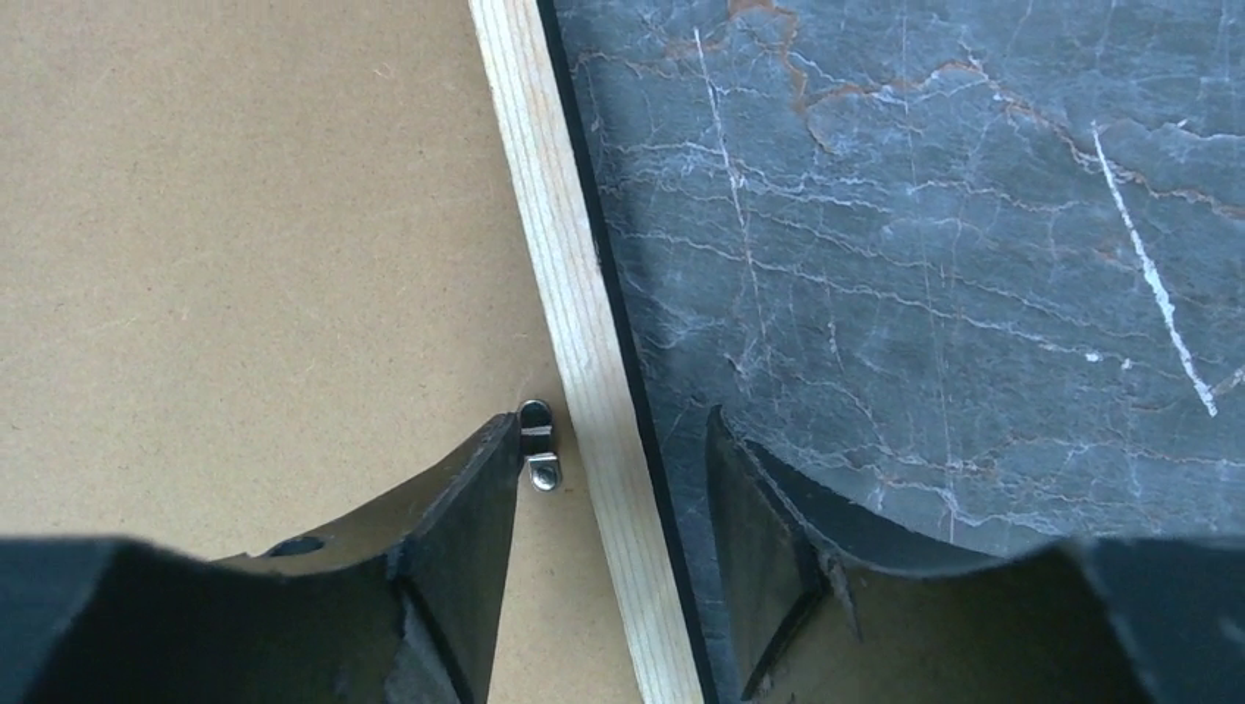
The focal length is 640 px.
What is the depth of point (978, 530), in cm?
15.0
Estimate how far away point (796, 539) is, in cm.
7.6
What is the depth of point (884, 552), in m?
0.07
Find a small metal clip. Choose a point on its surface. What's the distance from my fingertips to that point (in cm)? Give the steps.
Where the fingertips would meet: pixel (612, 425), depth ≈ 15.0 cm
Small metal clip: pixel (533, 411), depth ≈ 15.5 cm
Forward = object depth - fingertip depth = 15.5 - 15.0 = 0.5 cm
Right of the fingertips ≈ -1.9 cm
Down from the fingertips ≈ -0.3 cm
Total distance = sqrt(forward^2 + right^2 + down^2) = sqrt(0.5^2 + (-1.9)^2 + (-0.3)^2) = 2.0 cm
